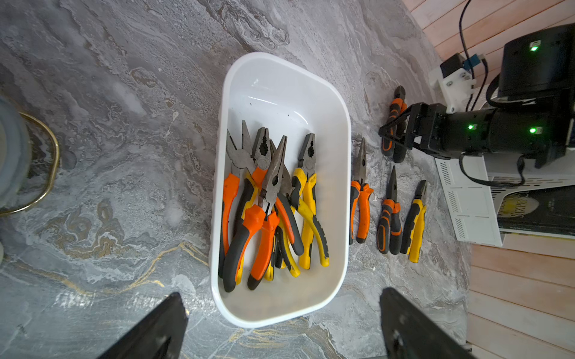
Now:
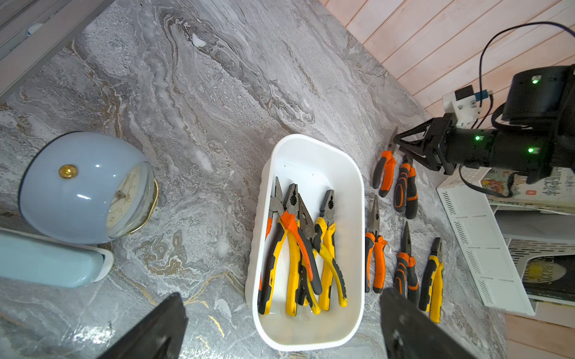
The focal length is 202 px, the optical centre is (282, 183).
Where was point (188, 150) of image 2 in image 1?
[99, 82]
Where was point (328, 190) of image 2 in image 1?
[307, 134]
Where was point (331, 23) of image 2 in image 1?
out of view
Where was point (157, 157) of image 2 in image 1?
[46, 94]
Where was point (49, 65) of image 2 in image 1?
out of view
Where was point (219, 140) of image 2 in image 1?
[149, 67]
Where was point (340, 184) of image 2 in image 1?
[323, 126]
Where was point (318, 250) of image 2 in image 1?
[296, 207]
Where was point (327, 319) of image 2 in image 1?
[308, 279]
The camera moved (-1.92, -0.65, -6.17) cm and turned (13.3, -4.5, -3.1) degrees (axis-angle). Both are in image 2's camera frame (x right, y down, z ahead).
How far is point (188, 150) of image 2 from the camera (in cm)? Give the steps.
Same point in image 1: (99, 82)
Lens distortion: small, but non-square pixels can throw off triangulation
Depth ≈ 26.9 cm
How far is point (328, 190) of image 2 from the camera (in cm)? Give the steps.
Same point in image 1: (307, 134)
Lens distortion: small
Without the rotation = (307, 134) rotated by (-13.3, 4.5, 3.1) degrees = (324, 183)
Shift in y = 183 - 190 = -7 px, too small to triangulate
Depth ≈ 35.2 cm
